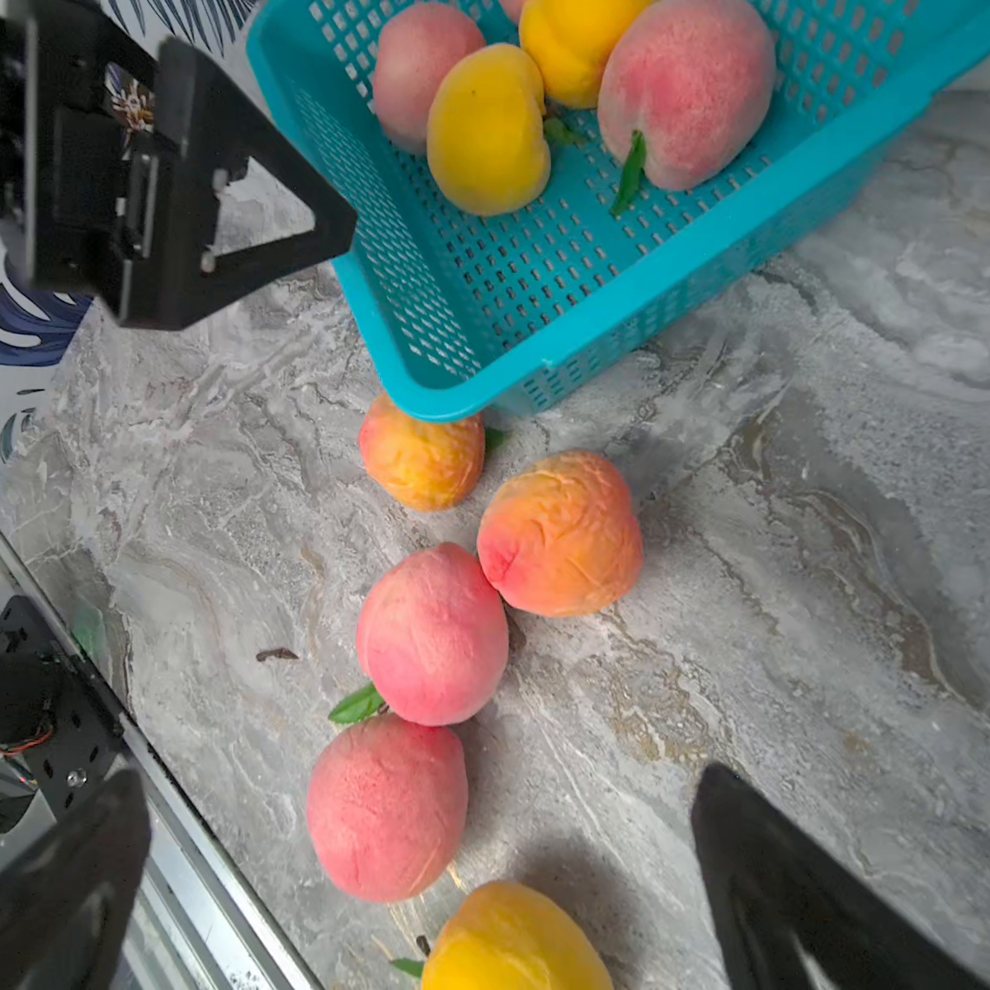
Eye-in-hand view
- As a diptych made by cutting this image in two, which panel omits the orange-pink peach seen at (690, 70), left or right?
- Left
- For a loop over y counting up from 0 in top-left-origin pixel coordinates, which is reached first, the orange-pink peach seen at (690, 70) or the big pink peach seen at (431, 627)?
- The orange-pink peach
